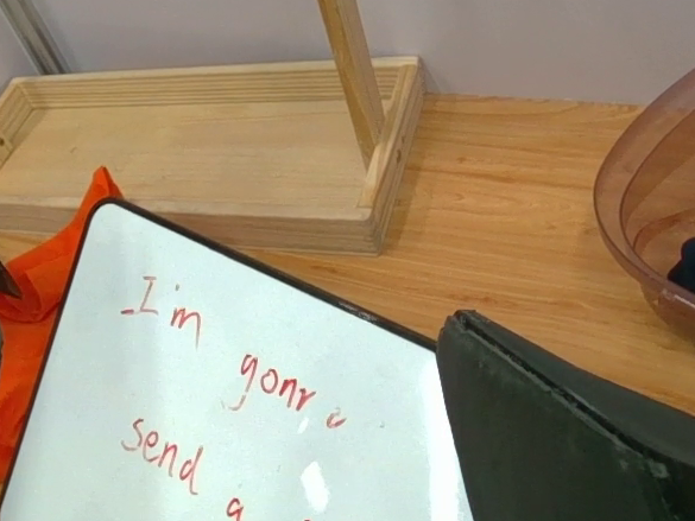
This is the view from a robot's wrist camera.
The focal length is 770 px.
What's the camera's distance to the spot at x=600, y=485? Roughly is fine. The spot at x=600, y=485 has a depth from the camera of 9 cm.
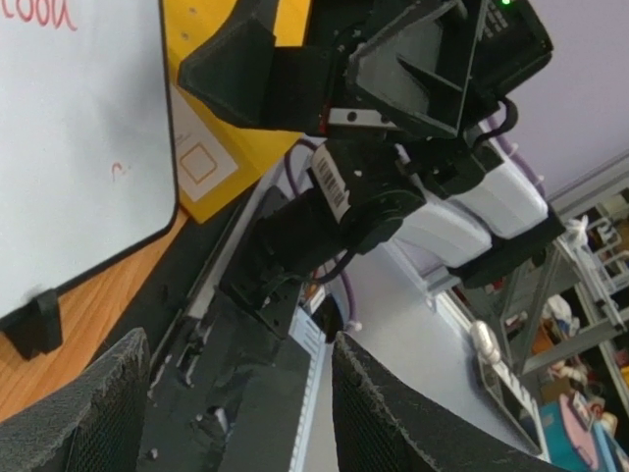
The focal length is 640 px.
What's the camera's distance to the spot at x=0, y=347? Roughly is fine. The spot at x=0, y=347 has a depth from the camera of 30 cm.
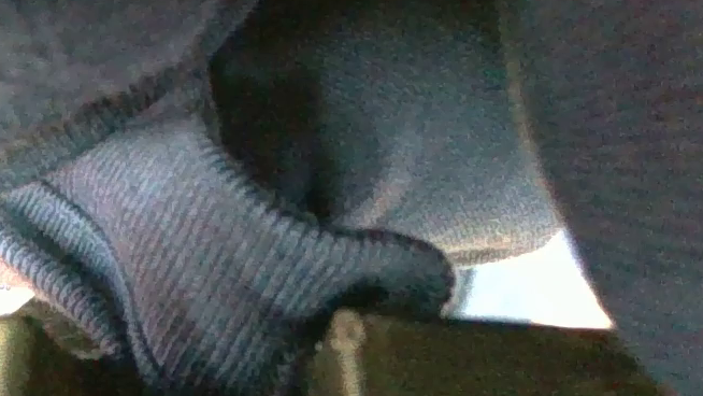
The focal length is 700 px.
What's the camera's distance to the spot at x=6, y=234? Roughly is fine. The spot at x=6, y=234 has a depth from the camera of 7 cm.
